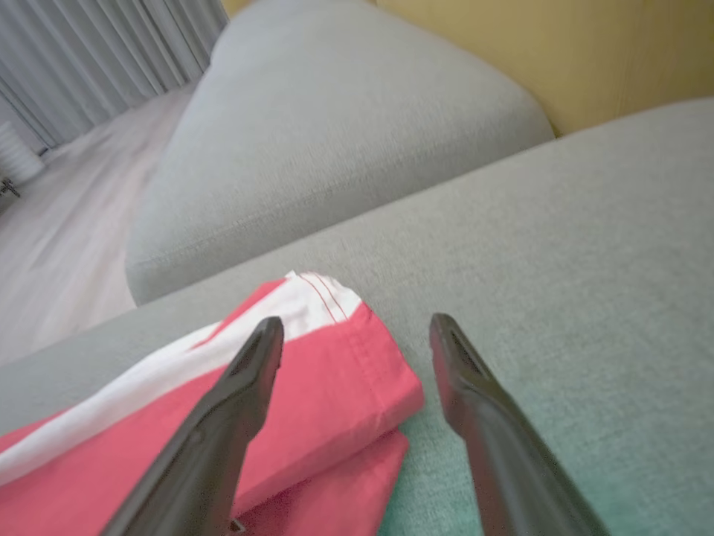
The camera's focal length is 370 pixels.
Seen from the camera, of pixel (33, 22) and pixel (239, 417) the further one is pixel (33, 22).
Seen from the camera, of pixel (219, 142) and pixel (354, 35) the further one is pixel (354, 35).
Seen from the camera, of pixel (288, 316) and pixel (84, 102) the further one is pixel (84, 102).
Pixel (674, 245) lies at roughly 175 mm from the camera.
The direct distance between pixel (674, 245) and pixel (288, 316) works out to 189 mm.
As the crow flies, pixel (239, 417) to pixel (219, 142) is 530 mm.
